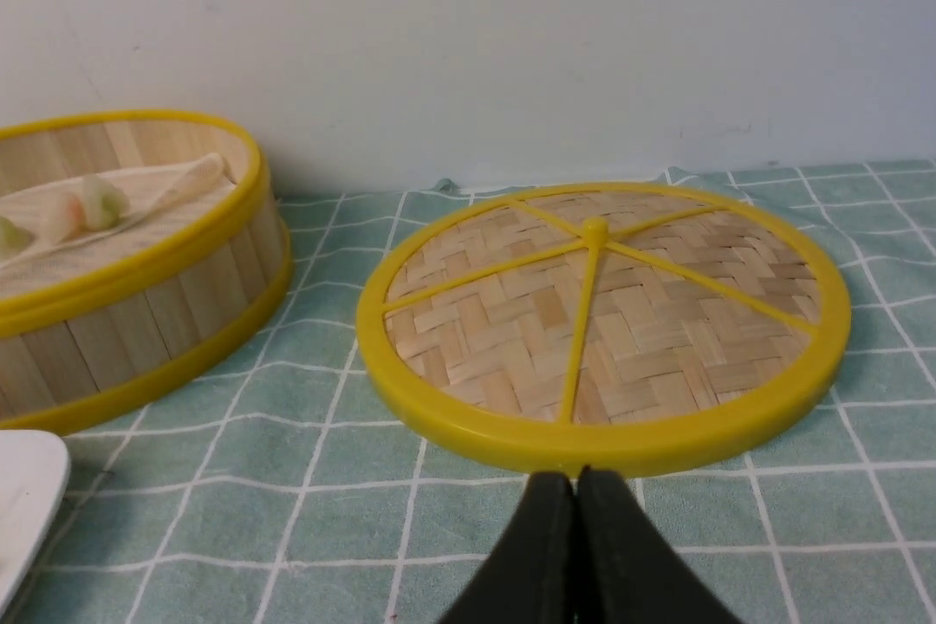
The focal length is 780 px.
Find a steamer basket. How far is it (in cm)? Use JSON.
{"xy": [113, 317], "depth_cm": 36.3}
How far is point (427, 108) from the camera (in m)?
0.546
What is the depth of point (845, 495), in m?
0.314
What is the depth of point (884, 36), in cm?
51.6
